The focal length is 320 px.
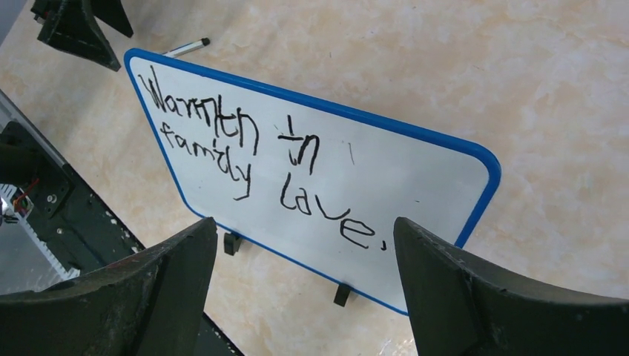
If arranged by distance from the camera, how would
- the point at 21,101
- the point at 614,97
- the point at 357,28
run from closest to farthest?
the point at 614,97, the point at 357,28, the point at 21,101

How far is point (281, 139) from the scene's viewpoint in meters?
0.238

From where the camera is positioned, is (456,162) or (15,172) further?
(15,172)

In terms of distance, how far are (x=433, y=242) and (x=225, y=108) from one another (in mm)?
192

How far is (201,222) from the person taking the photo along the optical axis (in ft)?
0.409

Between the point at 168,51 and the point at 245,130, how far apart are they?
0.319m

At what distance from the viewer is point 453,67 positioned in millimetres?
353

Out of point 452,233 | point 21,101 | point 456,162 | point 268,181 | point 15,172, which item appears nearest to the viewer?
point 456,162

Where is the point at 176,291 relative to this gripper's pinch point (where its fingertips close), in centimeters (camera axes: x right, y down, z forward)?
(-3.9, 1.4, -4.8)

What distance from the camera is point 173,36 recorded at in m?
0.478

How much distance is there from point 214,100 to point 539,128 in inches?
12.36

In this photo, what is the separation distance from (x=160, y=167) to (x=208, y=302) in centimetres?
20.1

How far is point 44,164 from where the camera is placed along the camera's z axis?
0.517 meters

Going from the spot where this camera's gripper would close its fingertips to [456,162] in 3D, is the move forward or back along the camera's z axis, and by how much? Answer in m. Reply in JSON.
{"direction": "forward", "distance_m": 0.032}

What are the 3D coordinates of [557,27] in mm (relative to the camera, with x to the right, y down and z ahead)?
(249, -157, 326)

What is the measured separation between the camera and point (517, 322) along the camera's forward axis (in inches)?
2.33

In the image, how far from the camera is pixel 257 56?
1.413ft

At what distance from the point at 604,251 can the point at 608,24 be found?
222mm

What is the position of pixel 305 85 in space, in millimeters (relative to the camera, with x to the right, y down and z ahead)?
(-11, -119, 404)

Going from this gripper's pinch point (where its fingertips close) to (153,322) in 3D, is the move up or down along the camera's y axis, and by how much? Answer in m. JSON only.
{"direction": "down", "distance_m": 0.018}

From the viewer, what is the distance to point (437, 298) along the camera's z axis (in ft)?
0.317

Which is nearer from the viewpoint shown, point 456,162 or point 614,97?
point 456,162

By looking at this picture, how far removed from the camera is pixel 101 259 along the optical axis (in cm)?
46.6

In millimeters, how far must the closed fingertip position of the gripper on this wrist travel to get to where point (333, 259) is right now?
173

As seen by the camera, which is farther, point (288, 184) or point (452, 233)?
point (288, 184)

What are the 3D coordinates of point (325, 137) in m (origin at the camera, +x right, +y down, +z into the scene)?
(0.008, -0.029, 0.216)

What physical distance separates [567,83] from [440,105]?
4.76 inches
